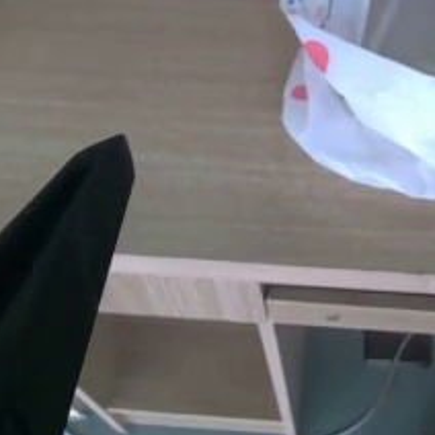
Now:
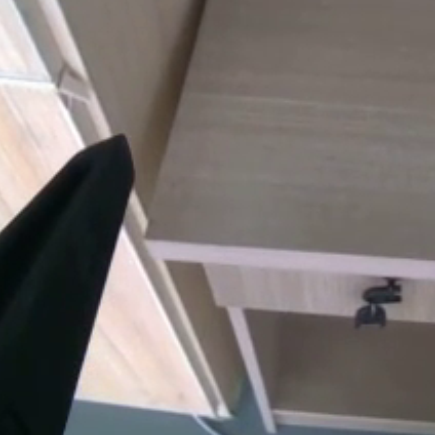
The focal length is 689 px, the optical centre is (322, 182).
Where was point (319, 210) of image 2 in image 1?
out of view
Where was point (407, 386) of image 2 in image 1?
[245, 384]
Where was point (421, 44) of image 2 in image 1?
[132, 40]
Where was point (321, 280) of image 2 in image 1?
hidden
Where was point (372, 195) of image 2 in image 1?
[34, 188]
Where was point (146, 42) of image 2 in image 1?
out of view
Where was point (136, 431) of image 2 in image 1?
out of view
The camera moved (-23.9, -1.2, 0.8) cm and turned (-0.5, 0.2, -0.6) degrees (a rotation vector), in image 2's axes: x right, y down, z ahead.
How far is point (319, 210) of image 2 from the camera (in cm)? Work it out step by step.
Match in image 1: out of view, so can't triangulate
Depth: about 47.0 cm
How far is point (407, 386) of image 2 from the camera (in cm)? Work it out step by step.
Match in image 1: (245, 384)
Lens distortion: small
Corrected for the turn = (245, 384) rotated by (0.5, -0.2, 0.6) degrees = (241, 377)
Shift in x = 241 - 407 = -166 px
Pixels from centre = 241 - 322 = -81 px
Depth = (focal length * move right - pixels from centre * move ahead) / shift = (689 * (-23.9) - (-81) * 0.8) / (-166) = (-16467.1 - (-64.8)) / (-166) = -16402.3 / (-166) = 98.8 cm
